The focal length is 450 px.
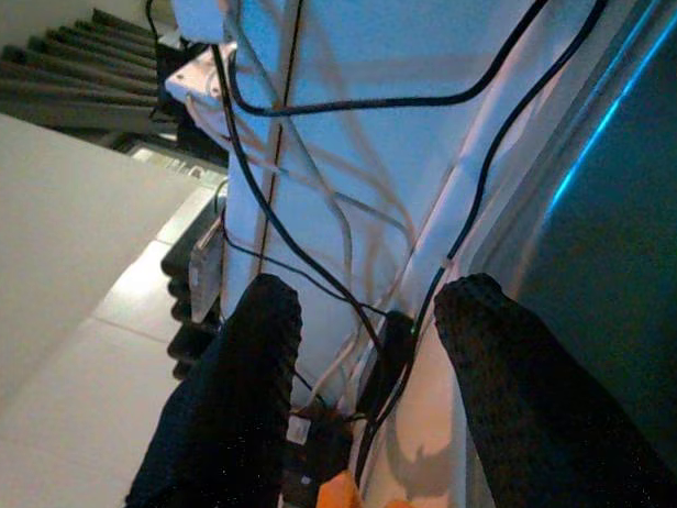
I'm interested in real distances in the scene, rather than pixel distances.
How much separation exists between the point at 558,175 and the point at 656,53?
0.257 feet

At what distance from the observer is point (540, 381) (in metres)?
0.07

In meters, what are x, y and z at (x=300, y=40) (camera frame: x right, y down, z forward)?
(-0.030, -0.167, 0.340)

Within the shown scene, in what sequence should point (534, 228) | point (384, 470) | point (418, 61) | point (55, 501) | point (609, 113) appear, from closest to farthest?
point (609, 113) → point (534, 228) → point (418, 61) → point (384, 470) → point (55, 501)

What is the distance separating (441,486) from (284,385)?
0.879ft

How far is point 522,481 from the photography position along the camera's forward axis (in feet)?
0.21

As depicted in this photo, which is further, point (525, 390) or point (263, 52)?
point (263, 52)

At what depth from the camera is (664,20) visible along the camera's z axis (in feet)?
0.69

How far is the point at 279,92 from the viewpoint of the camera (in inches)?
14.19

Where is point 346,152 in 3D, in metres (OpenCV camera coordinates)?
(0.007, -0.093, 0.401)

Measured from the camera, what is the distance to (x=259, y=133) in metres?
0.38

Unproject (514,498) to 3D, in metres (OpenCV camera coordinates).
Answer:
(0.026, 0.036, 0.065)

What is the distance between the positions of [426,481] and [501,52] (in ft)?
0.99

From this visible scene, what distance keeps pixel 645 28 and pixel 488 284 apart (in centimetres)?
21.0

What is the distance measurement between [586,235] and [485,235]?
0.307ft

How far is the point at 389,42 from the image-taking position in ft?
1.06

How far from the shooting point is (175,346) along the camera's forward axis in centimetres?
79.8

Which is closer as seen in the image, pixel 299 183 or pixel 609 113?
pixel 609 113

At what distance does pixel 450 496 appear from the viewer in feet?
0.91

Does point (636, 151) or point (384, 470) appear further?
point (384, 470)

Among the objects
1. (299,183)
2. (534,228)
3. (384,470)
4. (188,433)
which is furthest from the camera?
(384,470)

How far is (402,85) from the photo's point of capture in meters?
0.34

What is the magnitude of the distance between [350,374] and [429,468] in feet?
0.99
